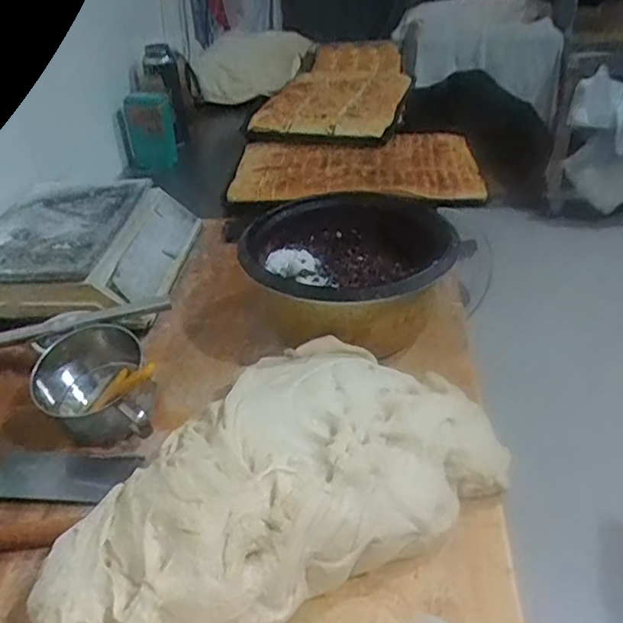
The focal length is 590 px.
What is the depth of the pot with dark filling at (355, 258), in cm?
83.2
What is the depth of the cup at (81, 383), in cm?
71.5
